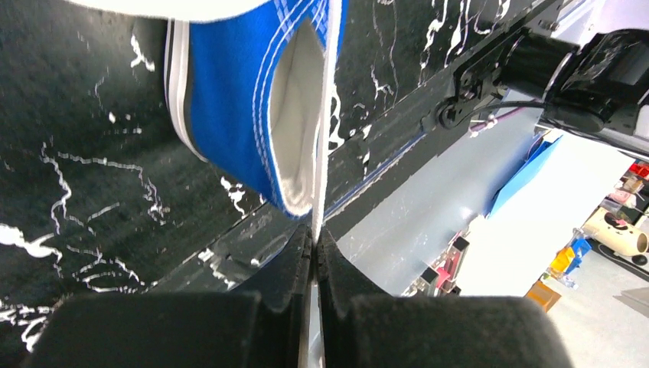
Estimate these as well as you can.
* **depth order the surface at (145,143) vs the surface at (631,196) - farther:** the surface at (631,196)
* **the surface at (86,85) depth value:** 13.8 cm
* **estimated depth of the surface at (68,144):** 14.5 cm
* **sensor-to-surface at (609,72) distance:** 29.6 cm
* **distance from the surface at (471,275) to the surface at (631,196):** 225.5 cm
